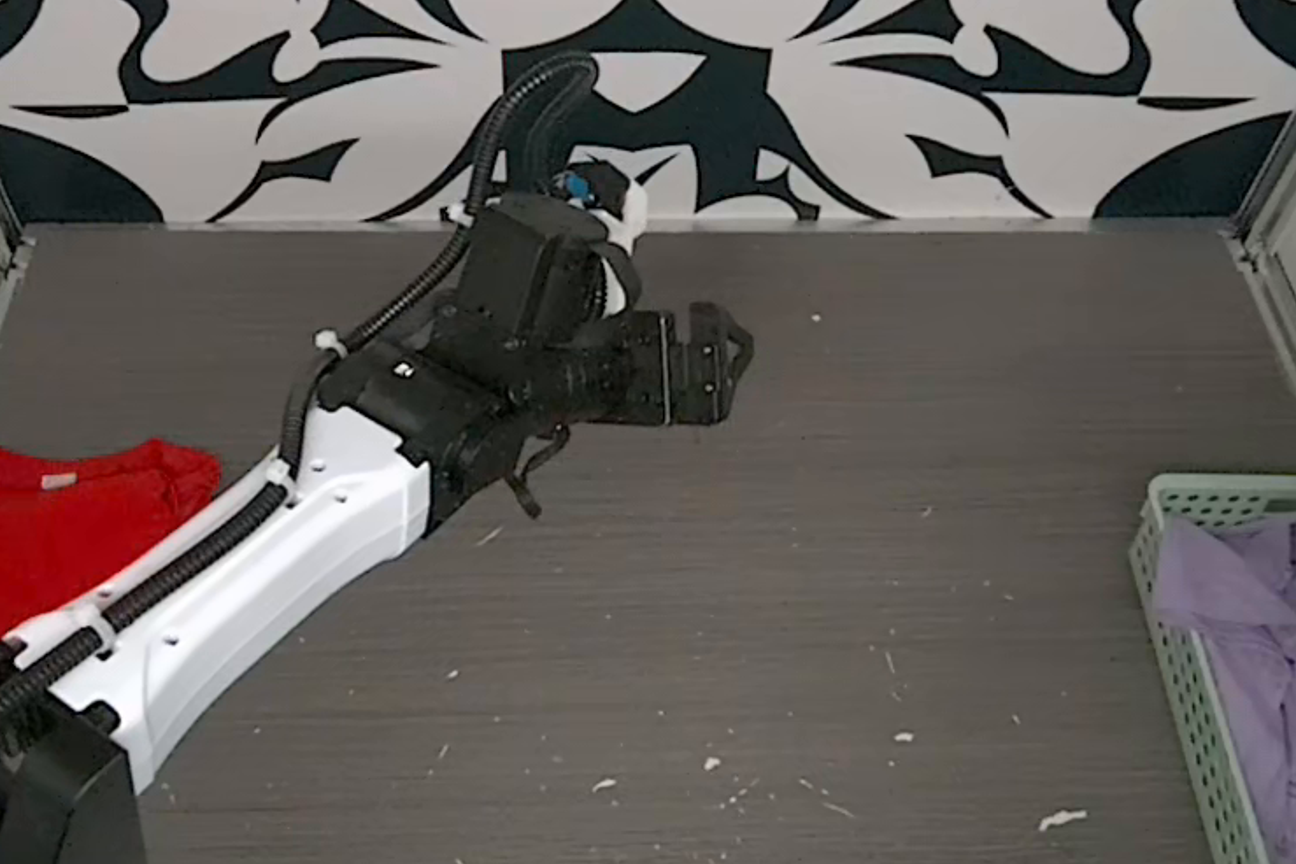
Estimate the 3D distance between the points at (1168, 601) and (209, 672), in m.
0.672
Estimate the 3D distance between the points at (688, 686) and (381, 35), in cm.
59.2
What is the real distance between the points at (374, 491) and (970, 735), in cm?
55.6
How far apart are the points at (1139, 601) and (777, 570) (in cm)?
26.5
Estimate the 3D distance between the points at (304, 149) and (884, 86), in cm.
52.5
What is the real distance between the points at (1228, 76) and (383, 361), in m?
0.884
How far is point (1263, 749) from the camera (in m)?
0.836
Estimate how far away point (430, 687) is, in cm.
94.8
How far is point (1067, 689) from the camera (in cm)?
94.4
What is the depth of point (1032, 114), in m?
1.193
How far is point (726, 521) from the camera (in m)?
1.034
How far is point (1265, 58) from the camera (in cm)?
115.4
